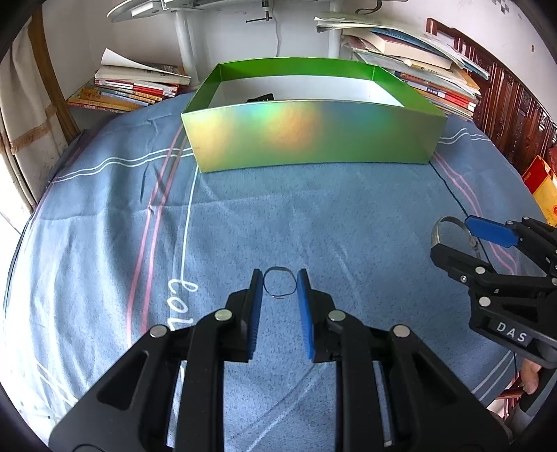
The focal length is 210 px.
Which one's further back, the point at (412, 252) or the point at (121, 128)?
the point at (121, 128)

What's the camera depth reading for the point at (100, 291)?
0.136 metres

Find the difference in distance from the camera, the point at (321, 112) versus the point at (438, 302).
0.040 metres

For this image, determine the depth of the point at (259, 334).
0.123 metres

Does the point at (116, 319) lie beyond 0.3 metres of the camera? Reply YES or NO.
NO

Distance from the point at (259, 334) to the point at (438, 302)?
0.137 metres

